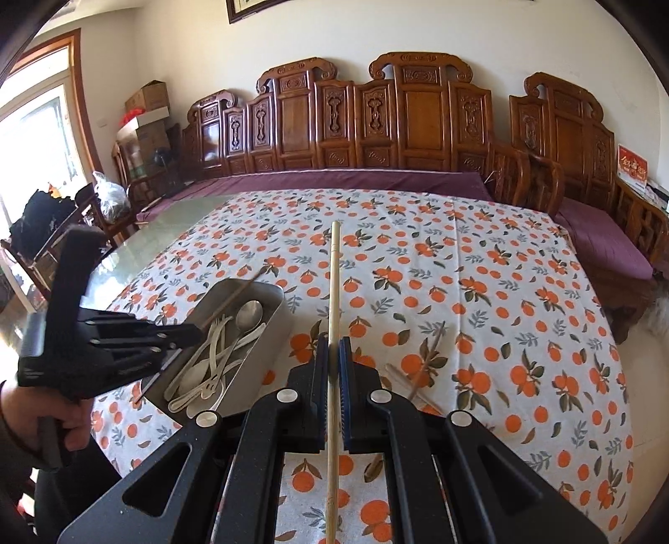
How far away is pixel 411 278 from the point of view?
15.16 inches

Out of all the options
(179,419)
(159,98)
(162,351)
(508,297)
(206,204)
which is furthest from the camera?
(159,98)

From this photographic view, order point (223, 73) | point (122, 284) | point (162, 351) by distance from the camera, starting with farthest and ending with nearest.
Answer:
point (223, 73) > point (122, 284) > point (162, 351)

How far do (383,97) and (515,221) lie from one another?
0.965 meters

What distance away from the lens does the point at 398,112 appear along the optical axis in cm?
104.2

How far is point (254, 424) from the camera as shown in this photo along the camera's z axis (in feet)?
0.211

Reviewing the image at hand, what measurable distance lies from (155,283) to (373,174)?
1.000m

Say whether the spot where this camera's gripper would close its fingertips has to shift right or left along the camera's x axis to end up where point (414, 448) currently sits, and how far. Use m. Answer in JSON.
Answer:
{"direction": "right", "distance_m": 0.020}

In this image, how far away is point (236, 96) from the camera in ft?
4.240

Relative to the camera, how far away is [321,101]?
1147 millimetres

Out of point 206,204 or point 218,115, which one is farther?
point 218,115

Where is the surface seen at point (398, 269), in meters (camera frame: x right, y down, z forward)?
(0.105, -0.020, 0.404)

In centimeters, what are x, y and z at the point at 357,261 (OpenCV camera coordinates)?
(4.1, -3.6, 43.6)

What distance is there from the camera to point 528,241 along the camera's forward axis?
0.423 m

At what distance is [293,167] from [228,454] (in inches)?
59.92

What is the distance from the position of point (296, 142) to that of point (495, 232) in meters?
1.227

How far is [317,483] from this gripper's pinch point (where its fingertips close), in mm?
161

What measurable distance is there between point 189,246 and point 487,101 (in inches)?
53.93

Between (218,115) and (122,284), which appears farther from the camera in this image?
(218,115)

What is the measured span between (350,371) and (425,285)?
0.308 m

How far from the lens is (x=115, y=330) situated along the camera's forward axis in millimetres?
165

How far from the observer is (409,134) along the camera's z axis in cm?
107.6

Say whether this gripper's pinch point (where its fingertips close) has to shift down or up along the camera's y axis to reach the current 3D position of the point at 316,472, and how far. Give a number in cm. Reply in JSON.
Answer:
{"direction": "down", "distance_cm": 14.2}

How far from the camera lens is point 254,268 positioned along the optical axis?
46.0 cm

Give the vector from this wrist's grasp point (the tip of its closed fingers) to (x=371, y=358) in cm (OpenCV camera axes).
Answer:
(4.4, 5.2, 16.0)

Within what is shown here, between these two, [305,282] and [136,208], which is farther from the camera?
[136,208]

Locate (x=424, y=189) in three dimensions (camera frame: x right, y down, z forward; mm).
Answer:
(358, -364, 924)
